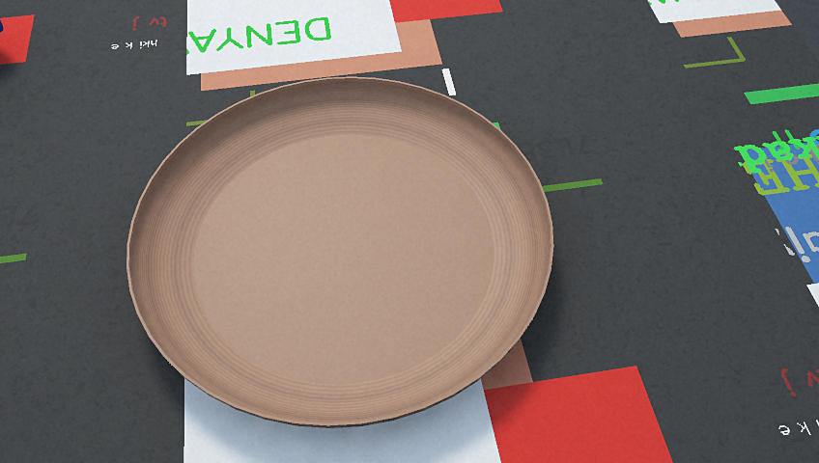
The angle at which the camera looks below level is 55 degrees.
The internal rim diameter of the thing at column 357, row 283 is 8.0 inches.
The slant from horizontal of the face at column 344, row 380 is 3 degrees.
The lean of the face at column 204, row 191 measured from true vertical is 72 degrees.
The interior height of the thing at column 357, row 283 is 0.8 inches.
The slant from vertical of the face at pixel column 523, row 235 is 64 degrees.
